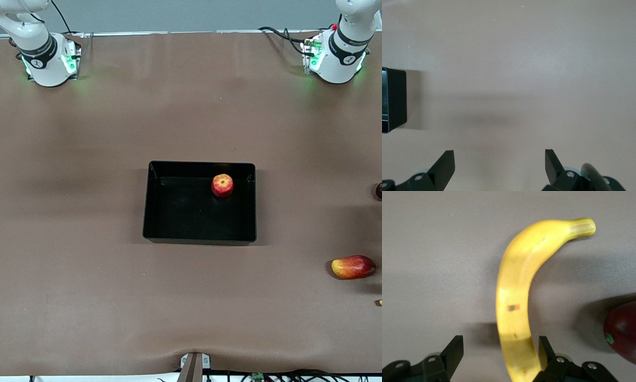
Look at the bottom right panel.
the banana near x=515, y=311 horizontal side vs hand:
right
